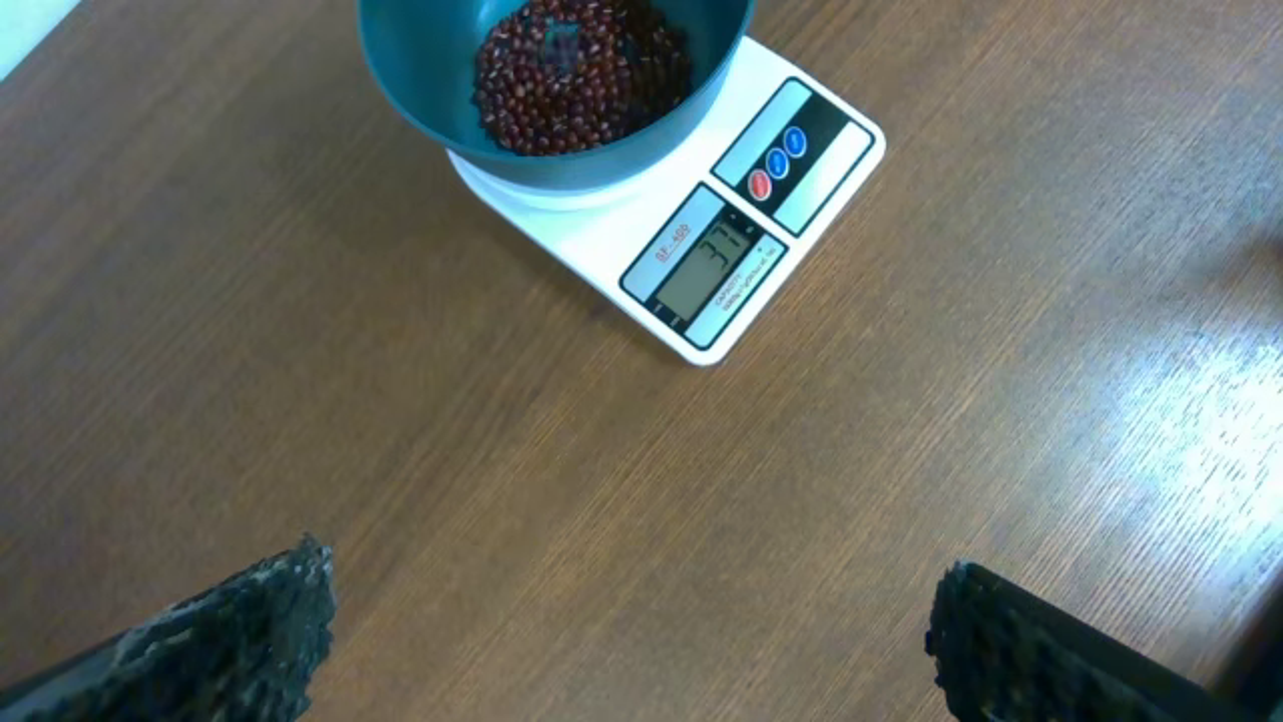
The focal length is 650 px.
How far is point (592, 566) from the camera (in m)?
0.315
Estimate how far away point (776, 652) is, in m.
0.297
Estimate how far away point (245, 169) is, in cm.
38.7
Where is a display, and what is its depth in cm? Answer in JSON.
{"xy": [710, 261], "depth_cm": 32.1}
